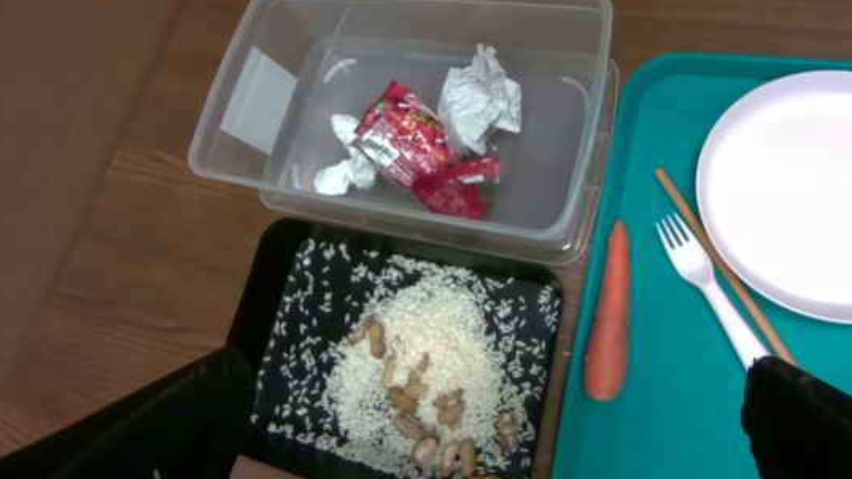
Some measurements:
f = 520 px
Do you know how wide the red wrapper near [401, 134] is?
3.0 inches

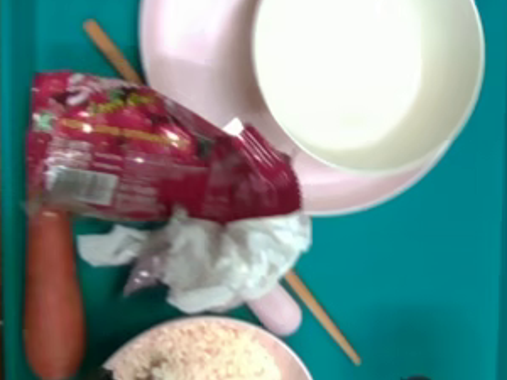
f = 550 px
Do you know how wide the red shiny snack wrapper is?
2.2 inches

